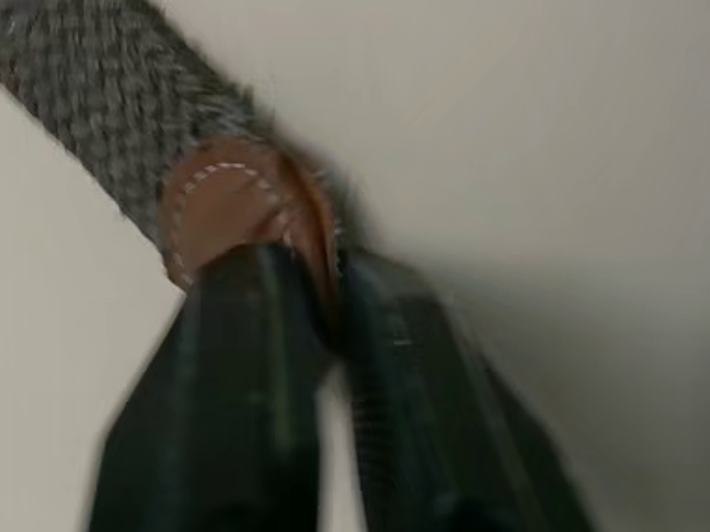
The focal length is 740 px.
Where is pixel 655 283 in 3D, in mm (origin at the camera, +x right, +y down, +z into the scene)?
(34, 2, 87)

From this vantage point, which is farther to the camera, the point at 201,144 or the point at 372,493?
the point at 201,144

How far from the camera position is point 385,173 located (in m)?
0.103

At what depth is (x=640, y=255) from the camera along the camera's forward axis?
0.087m

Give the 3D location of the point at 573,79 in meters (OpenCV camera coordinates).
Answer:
(0.025, -0.021, 0.085)

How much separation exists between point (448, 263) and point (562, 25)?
33mm

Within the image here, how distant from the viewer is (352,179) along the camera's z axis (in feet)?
0.349

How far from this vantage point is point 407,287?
80 mm

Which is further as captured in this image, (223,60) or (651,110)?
(223,60)

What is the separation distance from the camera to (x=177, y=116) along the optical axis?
104 millimetres

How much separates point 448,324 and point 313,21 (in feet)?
0.166

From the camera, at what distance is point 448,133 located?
9.5cm

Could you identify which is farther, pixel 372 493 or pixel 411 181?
pixel 411 181

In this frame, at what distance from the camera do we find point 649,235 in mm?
86

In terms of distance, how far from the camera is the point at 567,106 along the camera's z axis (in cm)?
8.6

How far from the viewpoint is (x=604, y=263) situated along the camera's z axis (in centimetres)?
8.9

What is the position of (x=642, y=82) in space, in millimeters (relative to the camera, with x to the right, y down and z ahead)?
(31, -20, 82)

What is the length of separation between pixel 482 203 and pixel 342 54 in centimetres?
2.8
